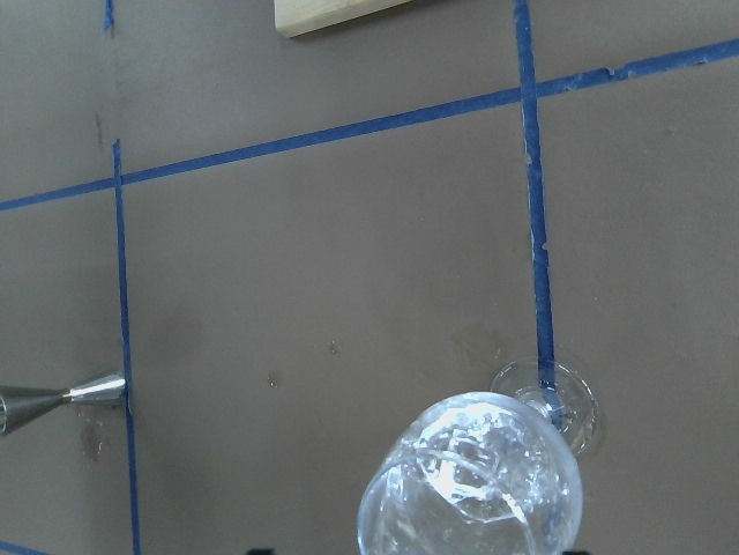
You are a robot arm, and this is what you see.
Report the depth value at the surface at x=569, y=96. Report lengths in cm.
Answer:
34.3
Depth to the surface at x=562, y=298, please. Report lengths in cm.
Answer:
34.6
Estimate, in the real 3D scene, the distance from the surface at x=477, y=32 to the surface at x=307, y=333. Report lengths in cm.
Answer:
25.7
